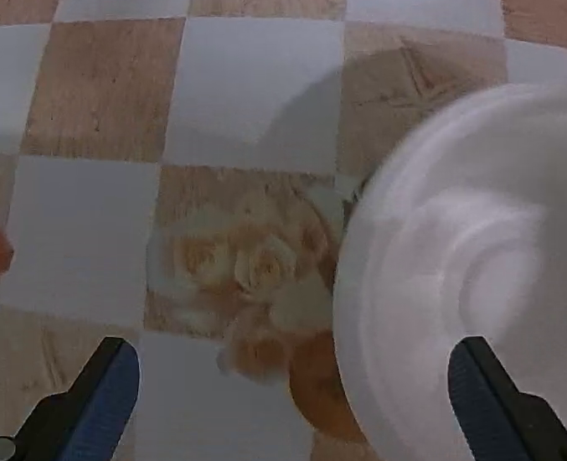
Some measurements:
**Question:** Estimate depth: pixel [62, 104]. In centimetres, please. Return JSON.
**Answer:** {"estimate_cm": 19}

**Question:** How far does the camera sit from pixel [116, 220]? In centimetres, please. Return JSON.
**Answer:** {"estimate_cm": 19}

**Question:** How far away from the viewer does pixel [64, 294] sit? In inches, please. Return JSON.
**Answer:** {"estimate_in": 7}

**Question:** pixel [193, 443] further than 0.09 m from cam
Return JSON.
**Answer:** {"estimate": true}

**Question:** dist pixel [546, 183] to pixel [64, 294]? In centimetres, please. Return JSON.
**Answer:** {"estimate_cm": 18}

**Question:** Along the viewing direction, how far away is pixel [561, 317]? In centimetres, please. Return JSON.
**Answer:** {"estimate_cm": 17}

